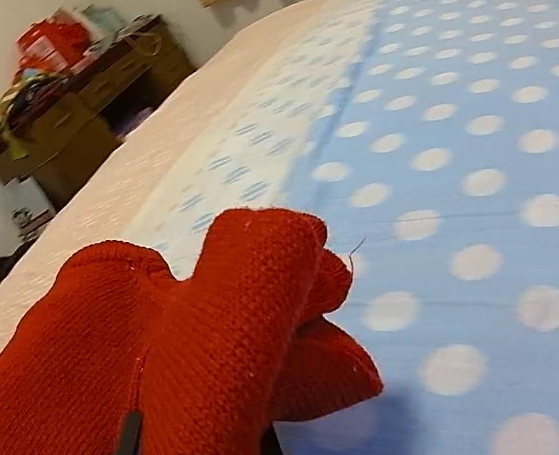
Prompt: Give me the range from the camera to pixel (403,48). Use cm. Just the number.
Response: 53

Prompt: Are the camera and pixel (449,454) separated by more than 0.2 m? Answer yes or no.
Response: no

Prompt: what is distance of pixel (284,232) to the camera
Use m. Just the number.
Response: 0.11

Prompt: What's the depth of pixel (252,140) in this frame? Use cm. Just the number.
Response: 52

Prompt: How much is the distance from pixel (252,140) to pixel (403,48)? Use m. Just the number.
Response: 0.24

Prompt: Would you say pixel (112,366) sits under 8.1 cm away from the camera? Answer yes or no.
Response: no

